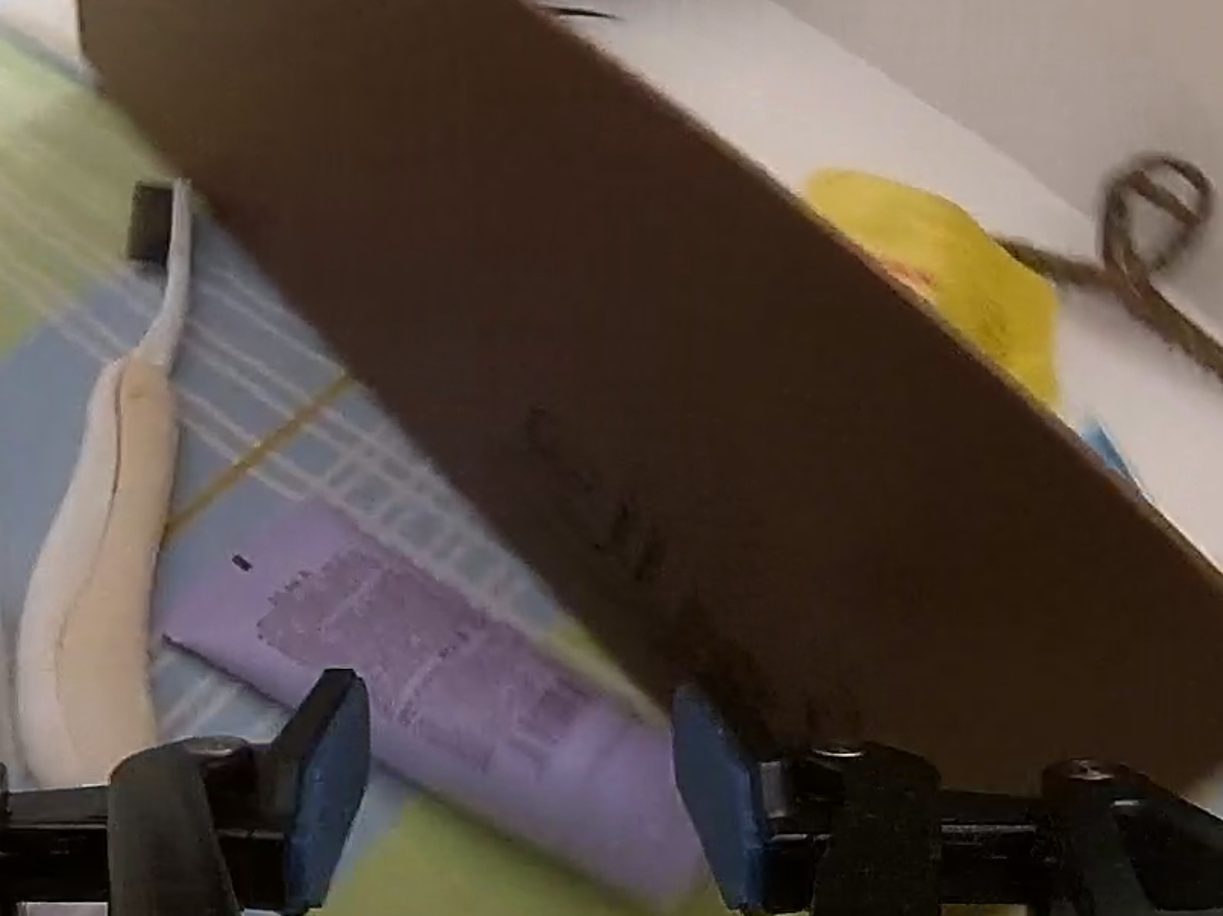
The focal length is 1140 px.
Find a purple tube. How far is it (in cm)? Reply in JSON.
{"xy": [493, 728], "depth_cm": 18.4}
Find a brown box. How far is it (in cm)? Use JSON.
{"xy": [543, 228], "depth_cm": 17.5}
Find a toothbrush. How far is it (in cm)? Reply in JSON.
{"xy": [88, 592], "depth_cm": 19.7}
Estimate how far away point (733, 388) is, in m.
0.156
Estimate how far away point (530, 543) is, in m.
0.225
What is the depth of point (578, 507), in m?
0.205
